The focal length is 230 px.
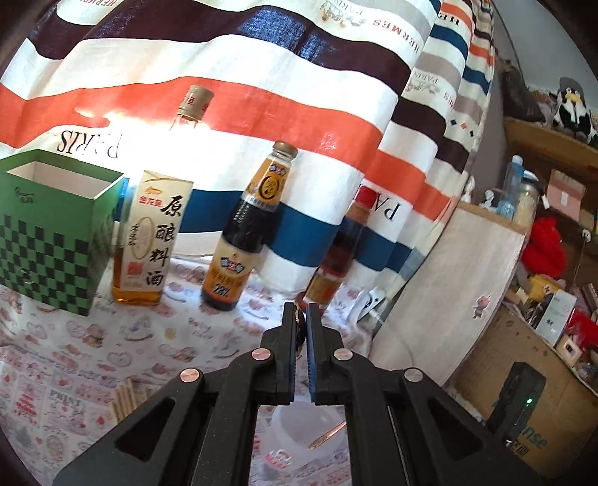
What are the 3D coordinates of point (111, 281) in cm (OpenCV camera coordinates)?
(-23.9, 4.1, 22.2)

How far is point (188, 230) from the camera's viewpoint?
0.936 feet

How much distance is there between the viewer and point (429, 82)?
29.9 centimetres

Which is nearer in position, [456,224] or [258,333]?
[258,333]

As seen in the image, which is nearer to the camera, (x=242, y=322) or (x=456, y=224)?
(x=242, y=322)

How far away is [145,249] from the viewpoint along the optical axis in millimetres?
203

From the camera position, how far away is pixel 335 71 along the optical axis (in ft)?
0.778

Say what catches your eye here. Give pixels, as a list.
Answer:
- slim metal utensil (298, 318)

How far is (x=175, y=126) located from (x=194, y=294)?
0.230 metres

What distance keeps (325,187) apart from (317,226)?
0.163 ft

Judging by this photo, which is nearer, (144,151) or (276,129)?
(144,151)

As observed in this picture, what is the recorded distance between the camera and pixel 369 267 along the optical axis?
1.342 feet

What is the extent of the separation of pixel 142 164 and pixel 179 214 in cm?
6.8

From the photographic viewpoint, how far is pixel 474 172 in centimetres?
36.8

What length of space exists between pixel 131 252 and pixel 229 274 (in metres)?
0.131

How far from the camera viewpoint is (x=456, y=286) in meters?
0.356

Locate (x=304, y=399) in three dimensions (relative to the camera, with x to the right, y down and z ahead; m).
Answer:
(0.010, 0.213, 0.276)

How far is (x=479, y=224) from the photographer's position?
0.339m
